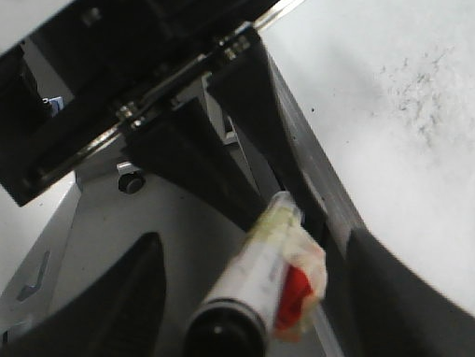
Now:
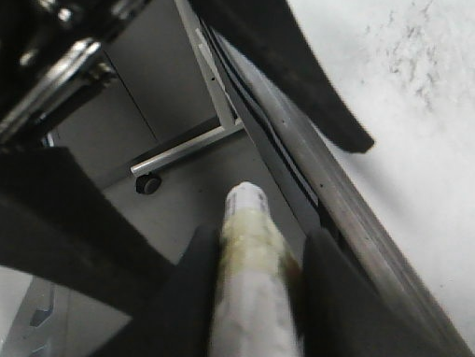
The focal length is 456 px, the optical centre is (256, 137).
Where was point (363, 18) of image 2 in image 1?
[380, 59]
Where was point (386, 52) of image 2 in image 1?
[397, 92]
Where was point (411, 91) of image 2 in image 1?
[415, 127]
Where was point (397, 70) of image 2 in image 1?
[404, 108]
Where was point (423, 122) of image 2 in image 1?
[422, 156]
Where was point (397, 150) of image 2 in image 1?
[396, 177]
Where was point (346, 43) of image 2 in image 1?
[362, 79]
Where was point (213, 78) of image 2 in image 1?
hidden
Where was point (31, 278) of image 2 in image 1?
[27, 252]
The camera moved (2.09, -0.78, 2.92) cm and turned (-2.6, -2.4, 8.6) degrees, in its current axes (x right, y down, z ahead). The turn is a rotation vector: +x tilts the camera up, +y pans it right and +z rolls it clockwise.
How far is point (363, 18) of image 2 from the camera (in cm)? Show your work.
Same point in image 1: (380, 59)
Lens distortion: small
Without the rotation = (380, 59) rotated by (2.6, 2.4, -8.6) degrees = (387, 17)
Parallax in x = 387 - 363 = 24 px
Pixels from centre = 387 - 256 = 131 px
Depth = (focal length × move right - pixels from centre × move ahead) / parallax = (456 × 2.09 - 131 × 2.92) / 24 = (953.04 - 382.52) / 24 = 570.52 / 24 = 23.8 cm
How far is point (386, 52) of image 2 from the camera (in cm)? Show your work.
Same point in image 1: (397, 92)
Lens distortion: small
Without the rotation = (397, 92) rotated by (2.6, 2.4, -8.6) degrees = (409, 48)
Parallax in x = 409 - 386 = 23 px
Pixels from centre = 409 - 256 = 153 px
Depth = (focal length × move right - pixels from centre × move ahead) / parallax = (456 × 2.09 - 153 × 2.92) / 23 = (953.04 - 446.76) / 23 = 506.28 / 23 = 22.0 cm
